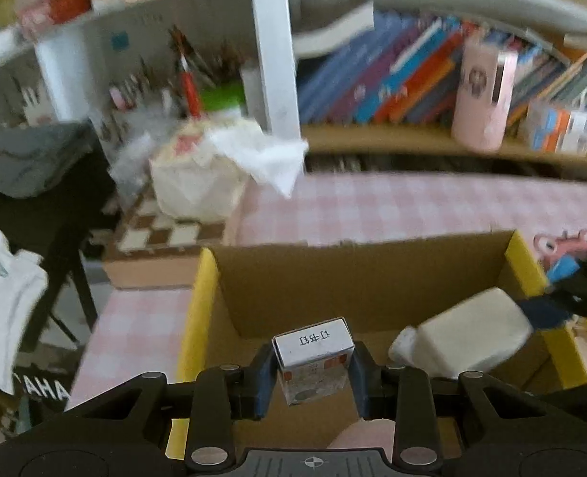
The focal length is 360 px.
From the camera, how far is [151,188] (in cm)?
46.1

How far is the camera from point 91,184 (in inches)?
21.02

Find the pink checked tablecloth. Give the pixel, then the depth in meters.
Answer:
(409, 207), 0.456 meters

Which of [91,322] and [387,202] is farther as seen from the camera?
[91,322]

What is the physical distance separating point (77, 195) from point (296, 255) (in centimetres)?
44.5

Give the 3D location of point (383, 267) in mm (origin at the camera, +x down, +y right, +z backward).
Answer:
(21, 66, -258)

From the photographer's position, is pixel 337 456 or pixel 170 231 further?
pixel 170 231

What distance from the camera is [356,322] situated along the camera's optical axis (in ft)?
0.997

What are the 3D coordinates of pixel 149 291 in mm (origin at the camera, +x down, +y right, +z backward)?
(59, -167, -384)

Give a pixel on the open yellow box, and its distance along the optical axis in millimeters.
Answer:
(192, 317), 208 millimeters

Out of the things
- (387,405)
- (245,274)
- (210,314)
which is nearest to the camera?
(387,405)

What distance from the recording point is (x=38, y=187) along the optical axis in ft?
1.577

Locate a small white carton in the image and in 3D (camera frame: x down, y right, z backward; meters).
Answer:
(313, 359), at (0.044, 0.007, -0.127)

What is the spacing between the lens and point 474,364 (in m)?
0.138

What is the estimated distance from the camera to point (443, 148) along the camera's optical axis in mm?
510

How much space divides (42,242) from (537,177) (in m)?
0.904

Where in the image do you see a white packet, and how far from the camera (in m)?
(461, 338), 0.145 m

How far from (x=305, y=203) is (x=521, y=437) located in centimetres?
43.7

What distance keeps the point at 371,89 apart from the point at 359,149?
0.103 m

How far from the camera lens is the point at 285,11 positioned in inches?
14.91

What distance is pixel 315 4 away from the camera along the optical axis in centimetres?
59.2
